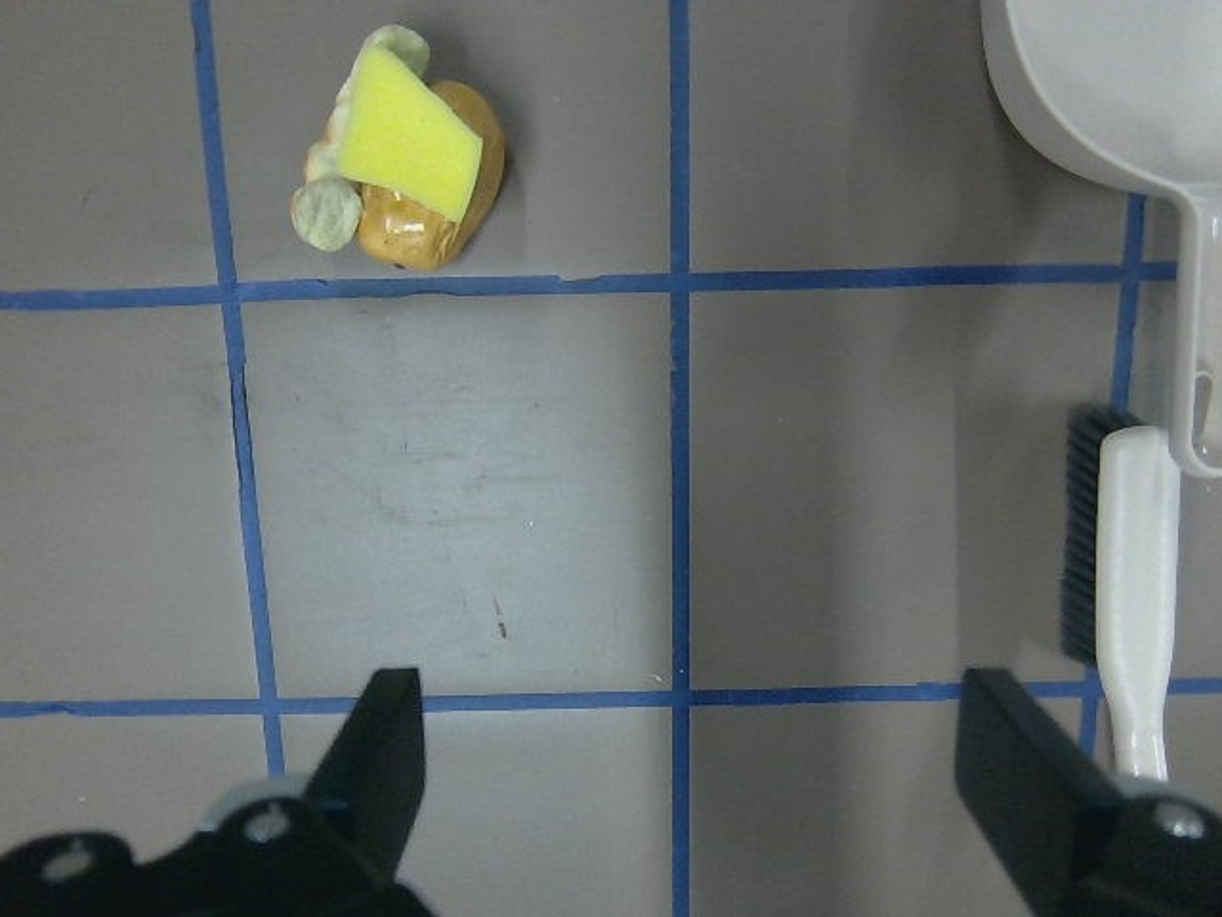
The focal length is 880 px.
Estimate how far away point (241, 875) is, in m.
0.089
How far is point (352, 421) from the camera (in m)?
0.476
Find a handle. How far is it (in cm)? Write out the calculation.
Pixel: (1190, 344)
Endpoints: (1196, 193), (1196, 474)
Apparent span = 474 - 193 = 281 px
True span ≈ 12.7 cm
Depth = focal length * true span / apparent span = 880 * 12.7 / 281 = 39.8 cm
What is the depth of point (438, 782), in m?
0.503
